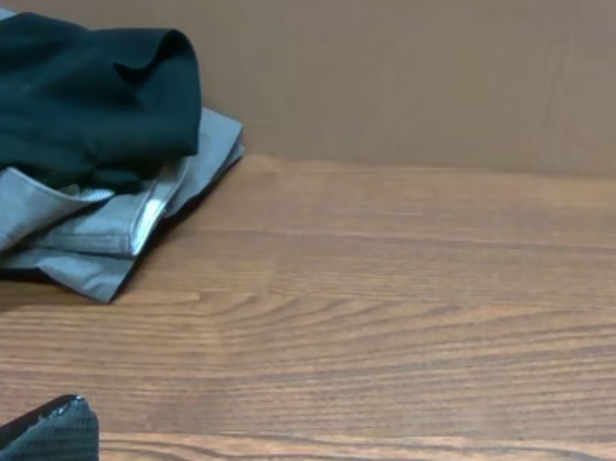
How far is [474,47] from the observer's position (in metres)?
0.545

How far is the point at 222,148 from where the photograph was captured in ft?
1.763

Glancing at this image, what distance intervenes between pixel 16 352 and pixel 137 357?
0.071 meters

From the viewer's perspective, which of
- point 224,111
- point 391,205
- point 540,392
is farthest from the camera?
point 224,111

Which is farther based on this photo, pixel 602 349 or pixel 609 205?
pixel 609 205

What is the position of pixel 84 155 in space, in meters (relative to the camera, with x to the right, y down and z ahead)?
(-0.145, -0.049, 0.385)

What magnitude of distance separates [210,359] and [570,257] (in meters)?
0.305

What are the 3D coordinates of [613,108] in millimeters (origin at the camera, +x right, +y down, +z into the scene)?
(327, -131, 570)

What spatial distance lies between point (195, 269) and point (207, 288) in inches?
1.02

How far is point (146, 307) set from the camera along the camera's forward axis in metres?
0.390

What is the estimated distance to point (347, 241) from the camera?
0.471 meters

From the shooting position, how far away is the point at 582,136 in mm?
588

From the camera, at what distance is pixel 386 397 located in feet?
1.056

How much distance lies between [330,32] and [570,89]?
25.5 centimetres

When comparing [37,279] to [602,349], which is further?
[37,279]

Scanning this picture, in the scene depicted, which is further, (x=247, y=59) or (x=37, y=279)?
(x=247, y=59)

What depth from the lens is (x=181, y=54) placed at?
486 mm

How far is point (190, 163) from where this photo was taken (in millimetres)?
493

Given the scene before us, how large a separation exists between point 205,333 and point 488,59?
0.388 m

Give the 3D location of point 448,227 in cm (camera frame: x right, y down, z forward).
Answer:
(12.7, -0.2, 49.6)

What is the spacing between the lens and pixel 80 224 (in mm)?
377

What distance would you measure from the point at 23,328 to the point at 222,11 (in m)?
0.333

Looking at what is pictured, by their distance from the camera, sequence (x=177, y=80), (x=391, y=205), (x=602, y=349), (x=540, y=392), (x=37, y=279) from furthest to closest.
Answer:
(x=391, y=205)
(x=177, y=80)
(x=37, y=279)
(x=602, y=349)
(x=540, y=392)
